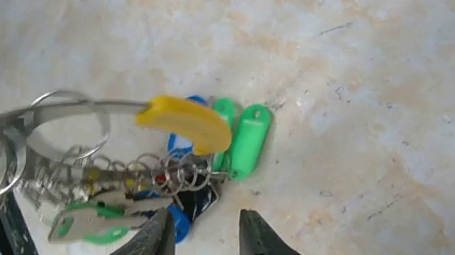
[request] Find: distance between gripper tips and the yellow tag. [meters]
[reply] 0.058
